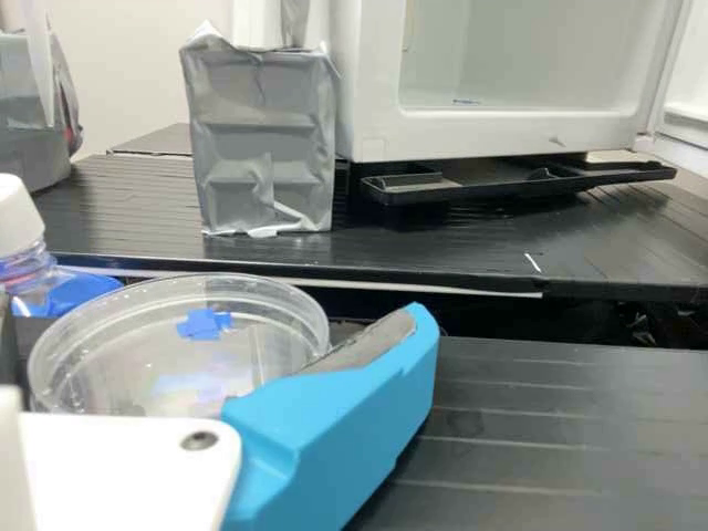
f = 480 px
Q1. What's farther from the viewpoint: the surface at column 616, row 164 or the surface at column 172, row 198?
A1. My answer is the surface at column 616, row 164.

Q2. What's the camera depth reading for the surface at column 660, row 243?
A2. The camera is 0.330 m from the surface at column 660, row 243.

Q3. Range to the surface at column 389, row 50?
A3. Close to 0.322 m.

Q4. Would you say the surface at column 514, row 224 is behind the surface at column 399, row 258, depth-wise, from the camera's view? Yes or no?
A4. Yes

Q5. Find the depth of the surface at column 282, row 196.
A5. It's roughly 0.315 m from the lens.

